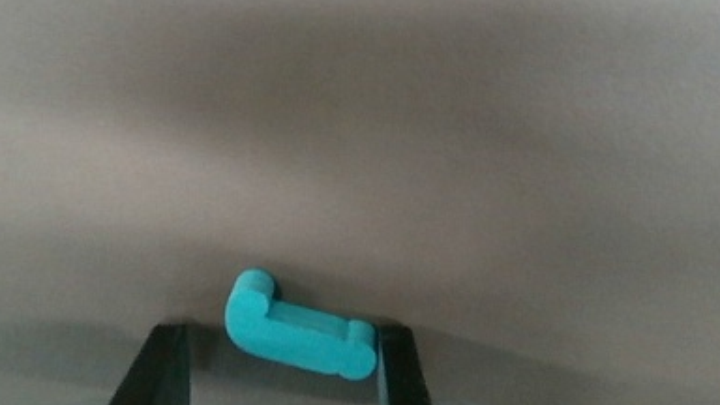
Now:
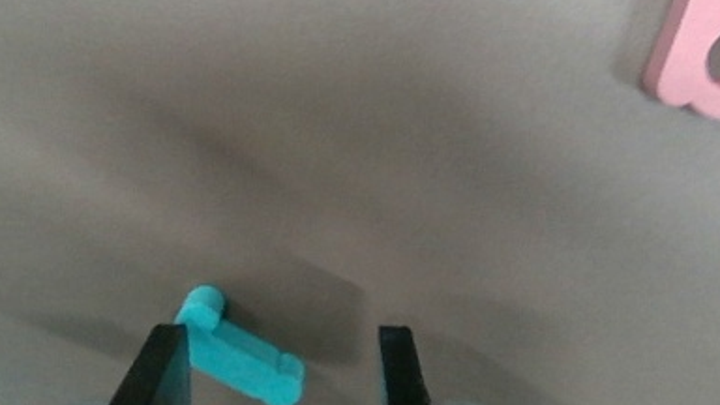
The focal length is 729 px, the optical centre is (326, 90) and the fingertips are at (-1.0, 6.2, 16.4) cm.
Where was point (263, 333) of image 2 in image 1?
[326, 307]
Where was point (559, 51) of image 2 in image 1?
out of view
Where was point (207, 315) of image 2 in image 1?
[254, 300]
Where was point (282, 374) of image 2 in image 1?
[353, 344]
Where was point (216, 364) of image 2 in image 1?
[274, 345]
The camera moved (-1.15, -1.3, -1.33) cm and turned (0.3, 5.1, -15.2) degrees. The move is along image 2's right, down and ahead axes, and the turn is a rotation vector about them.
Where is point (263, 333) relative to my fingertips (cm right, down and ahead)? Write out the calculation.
Same point in image 1: (326, 307)
Lens distortion: small
With the camera's turn undone = (326, 307) rotated by (-0.3, -5.1, 15.2) degrees = (204, 296)
Disparity in x = 204 - 263 = -59 px
Pixels from centre = 204 - 326 = -122 px
Depth = (focal length · move right - pixels from centre · move ahead) / disparity = (729 · (-1.15) - (-122) · (-1.33)) / (-59) = (-838.35 - 162.26) / (-59) = -1000.61 / (-59) = 17.0 cm
Right of the camera = (x - centre x) · depth / focal length = (263 - 326) · 17.0 / 729 = -1.5 cm
Down from the camera = (y - centre y) · depth / focal length = (333 - 90) · 17.0 / 729 = 5.7 cm
From the fingertips = (right, down, depth) - fingertips = (-1.5, 5.7, 17.0) - (-1.0, 6.2, 16.4) = (-0.5, -0.5, 0.6) cm
Would closing now pinch that exact spot? maybe
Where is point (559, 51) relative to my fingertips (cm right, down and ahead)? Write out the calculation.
Same point in image 1: out of view, so can't triangulate
Estimated depth ≈ 14.8 cm
Right of the camera = (x - centre x) · depth / focal length = (559 - 326) · 14.8 / 729 = 4.7 cm
Down from the camera = (y - centre y) · depth / focal length = (51 - 90) · 14.8 / 729 = -0.8 cm
From the fingertips = (right, down, depth) - fingertips = (4.7, -0.8, 14.8) - (-1.0, 6.2, 16.4) = (5.7, -7.0, -1.6) cm
Would closing now pinch that exact spot? no
